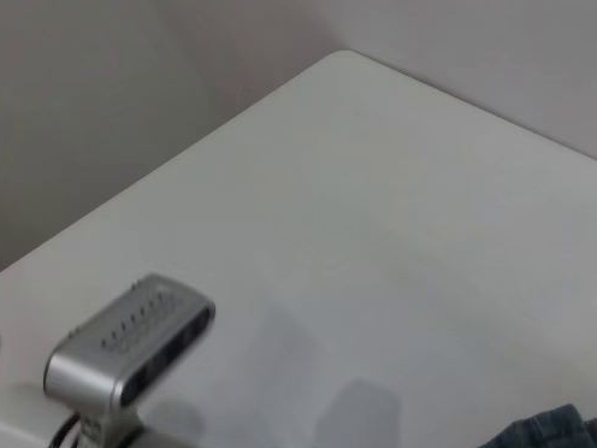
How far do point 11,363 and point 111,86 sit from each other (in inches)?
29.19

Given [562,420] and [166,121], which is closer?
[562,420]

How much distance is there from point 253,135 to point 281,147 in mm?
56

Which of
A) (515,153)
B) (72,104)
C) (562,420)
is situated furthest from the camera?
(72,104)

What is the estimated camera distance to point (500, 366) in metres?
0.49

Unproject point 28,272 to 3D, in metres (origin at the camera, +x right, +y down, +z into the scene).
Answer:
(-0.291, 0.052, 0.813)

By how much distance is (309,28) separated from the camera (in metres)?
0.90

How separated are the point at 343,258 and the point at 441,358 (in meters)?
0.14

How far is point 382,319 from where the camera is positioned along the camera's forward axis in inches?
21.94

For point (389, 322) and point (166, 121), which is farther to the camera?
point (166, 121)

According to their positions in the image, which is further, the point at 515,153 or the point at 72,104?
the point at 72,104

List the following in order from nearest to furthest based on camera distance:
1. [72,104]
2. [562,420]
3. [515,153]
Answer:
[562,420]
[515,153]
[72,104]

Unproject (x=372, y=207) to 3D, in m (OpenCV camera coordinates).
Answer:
(0.067, -0.015, 0.654)

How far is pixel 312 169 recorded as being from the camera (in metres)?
0.74

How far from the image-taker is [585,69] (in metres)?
0.51

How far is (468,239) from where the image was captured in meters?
0.58

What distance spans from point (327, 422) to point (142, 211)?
38.4 cm

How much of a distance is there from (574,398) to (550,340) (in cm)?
4.6

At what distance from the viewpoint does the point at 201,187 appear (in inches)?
31.37

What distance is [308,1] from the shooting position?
2.749ft

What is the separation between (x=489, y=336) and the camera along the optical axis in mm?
506

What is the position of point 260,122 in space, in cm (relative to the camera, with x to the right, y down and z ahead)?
(-4.4, -11.8, 84.5)

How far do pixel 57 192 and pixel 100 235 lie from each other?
2.101 ft
